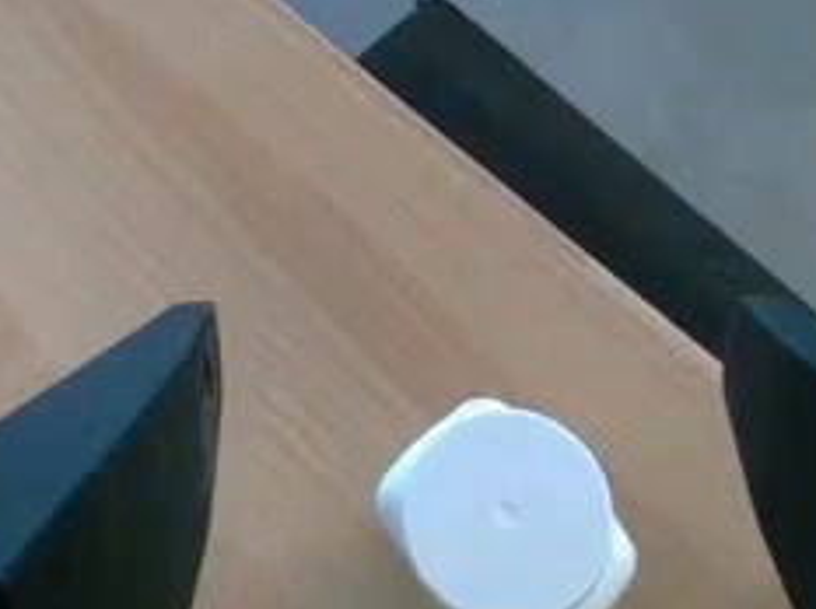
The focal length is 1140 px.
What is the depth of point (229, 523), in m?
0.292
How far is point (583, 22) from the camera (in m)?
1.468
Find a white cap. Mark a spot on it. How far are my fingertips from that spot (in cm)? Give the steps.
Where the fingertips would meet: pixel (492, 346), depth: about 10.9 cm
White cap: pixel (506, 495), depth: about 20.9 cm
Forward = object depth - fingertip depth = 20.9 - 10.9 = 10.0 cm
Right of the fingertips: about 1.2 cm
Down from the fingertips: about 4.5 cm
Straight-line distance = sqrt(forward^2 + right^2 + down^2) = sqrt(10.0^2 + 1.2^2 + 4.5^2) = 11.0 cm
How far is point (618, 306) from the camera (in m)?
0.309
